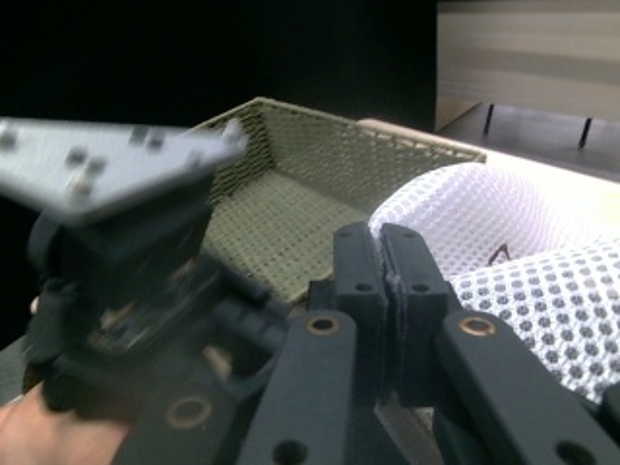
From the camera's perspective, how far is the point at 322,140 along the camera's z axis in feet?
1.75

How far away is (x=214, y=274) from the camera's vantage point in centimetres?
16.1

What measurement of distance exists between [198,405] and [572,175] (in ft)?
1.82

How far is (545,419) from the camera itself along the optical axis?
0.160 ft

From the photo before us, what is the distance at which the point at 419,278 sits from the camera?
0.08m

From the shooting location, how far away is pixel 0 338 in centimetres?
115.2

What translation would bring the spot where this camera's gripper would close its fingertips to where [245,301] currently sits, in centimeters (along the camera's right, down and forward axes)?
(-4.0, 1.9, 4.7)

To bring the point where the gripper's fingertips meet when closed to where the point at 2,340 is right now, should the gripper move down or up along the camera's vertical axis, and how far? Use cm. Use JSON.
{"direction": "down", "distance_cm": 27.8}

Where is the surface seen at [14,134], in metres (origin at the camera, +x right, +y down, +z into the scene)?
(-0.081, -0.027, 0.120)

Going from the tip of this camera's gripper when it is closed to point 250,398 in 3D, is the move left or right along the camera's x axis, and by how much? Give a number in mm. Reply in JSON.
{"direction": "left", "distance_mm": 24}

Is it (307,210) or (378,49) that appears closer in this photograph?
(307,210)

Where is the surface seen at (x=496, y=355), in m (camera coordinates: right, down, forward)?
(0.028, 0.018, 0.061)

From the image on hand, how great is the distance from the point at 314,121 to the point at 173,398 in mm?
493

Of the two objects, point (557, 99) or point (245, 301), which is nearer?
point (245, 301)

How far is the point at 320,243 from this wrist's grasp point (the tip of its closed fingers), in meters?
0.39

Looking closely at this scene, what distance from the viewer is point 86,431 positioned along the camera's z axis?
0.438ft

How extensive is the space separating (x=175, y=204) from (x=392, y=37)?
1313 mm

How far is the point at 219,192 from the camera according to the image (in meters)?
0.63

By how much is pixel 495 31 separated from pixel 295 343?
1.64m

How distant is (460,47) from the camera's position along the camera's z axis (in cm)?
152.8

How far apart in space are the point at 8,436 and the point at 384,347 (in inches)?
6.40

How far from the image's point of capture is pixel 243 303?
0.520 ft

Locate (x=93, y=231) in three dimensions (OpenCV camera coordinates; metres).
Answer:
(-0.059, 0.000, 0.118)

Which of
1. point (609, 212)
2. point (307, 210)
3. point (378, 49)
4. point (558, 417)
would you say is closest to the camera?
point (558, 417)

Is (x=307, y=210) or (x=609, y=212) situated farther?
(x=307, y=210)

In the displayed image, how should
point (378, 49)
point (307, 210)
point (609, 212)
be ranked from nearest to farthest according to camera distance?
point (609, 212), point (307, 210), point (378, 49)

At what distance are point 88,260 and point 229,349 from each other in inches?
2.19
